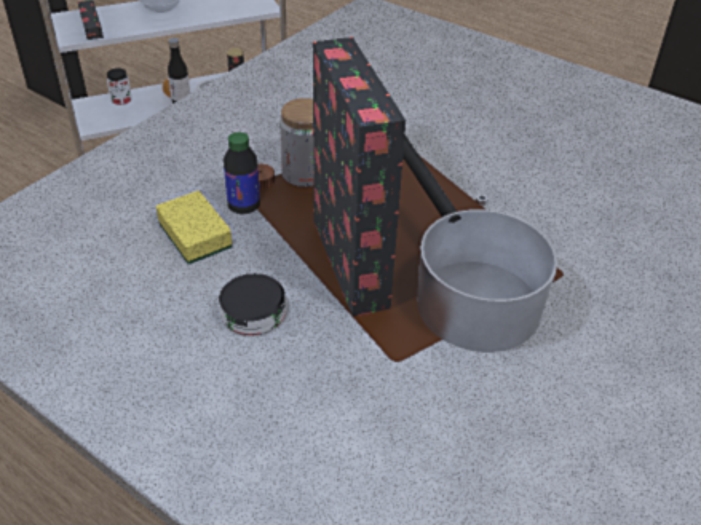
[request] distance camera the sponge at (194, 227)
I need it in centimeters. No need to be exact. Use a full sentence.
[reply] The distance from the camera to the sponge at (194, 227) is 110 cm.
[request] Q: distance between the box at (356, 173) and the jar at (297, 142)? I need it in centimeters. No need to be exact. Use a full sentence.
[reply] The segment joining the box at (356, 173) and the jar at (297, 142) has a length of 32 cm.
[request] Estimate, in the real 3D scene, the distance from the pot at (481, 270) to the sponge at (194, 227). I need it in centimeters. No need to be exact. Use a full sentence.
[reply] As the crow flies, the pot at (481, 270) to the sponge at (194, 227) is 41 cm.
[request] How far is the point at (198, 227) located from the point at (530, 235)? I need it in centimeters. No need to be exact. Use a full sentence.
[reply] The Euclidean distance from the point at (198, 227) to the point at (530, 235) measures 46 cm.
[request] Give me the range from the camera to the box at (356, 173). I need it in centimeters. No need to be exact. Use a full sentence.
[reply] Seen from the camera, the box at (356, 173) lies at a depth of 87 cm.
[request] Tell me the distance from the viewpoint to the jar at (297, 142). I need it in centimeters. No need to be exact. Use a full sentence.
[reply] Measured from the camera, the jar at (297, 142) is 116 cm away.
